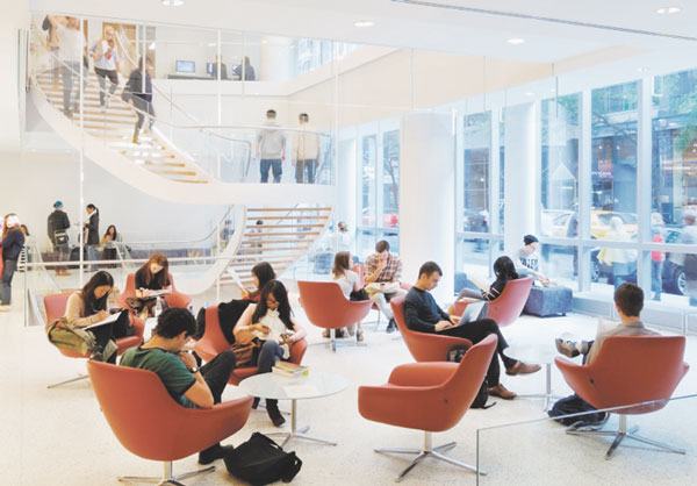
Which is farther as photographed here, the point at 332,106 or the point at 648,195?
the point at 332,106

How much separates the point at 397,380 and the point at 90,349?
2.98m

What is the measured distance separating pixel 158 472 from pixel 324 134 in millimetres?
9090

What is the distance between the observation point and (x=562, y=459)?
9.64ft

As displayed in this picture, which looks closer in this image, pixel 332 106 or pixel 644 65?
pixel 644 65

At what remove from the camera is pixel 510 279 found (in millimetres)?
8023

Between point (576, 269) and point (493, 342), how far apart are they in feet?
26.2

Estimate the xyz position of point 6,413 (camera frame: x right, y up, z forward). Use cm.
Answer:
(-308, -153, 585)

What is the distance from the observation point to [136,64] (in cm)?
1388

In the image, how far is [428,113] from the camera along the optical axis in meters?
11.5

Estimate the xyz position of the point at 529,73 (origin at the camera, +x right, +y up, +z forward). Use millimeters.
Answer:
(3013, 2819, 10844)

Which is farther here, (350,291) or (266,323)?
(350,291)

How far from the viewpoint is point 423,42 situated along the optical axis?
30.6ft

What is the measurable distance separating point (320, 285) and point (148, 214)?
41.1 ft

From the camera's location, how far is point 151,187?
11445mm

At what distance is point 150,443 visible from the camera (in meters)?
3.92

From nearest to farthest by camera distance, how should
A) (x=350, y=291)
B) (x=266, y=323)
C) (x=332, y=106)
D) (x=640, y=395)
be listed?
(x=640, y=395) → (x=266, y=323) → (x=350, y=291) → (x=332, y=106)

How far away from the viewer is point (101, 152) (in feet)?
37.3

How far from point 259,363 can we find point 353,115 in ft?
36.8

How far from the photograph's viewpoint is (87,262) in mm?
10344

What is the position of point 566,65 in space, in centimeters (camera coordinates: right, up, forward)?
(341, 277, 1018)

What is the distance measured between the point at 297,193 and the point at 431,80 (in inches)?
136

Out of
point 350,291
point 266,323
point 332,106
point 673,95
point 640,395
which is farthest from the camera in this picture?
point 332,106
